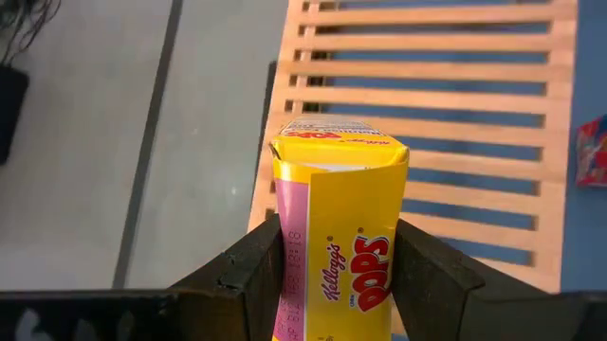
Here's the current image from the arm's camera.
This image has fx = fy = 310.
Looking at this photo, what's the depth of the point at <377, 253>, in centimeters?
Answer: Approximately 9.2 cm.
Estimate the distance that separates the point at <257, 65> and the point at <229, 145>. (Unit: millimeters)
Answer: Looks like 408 mm.
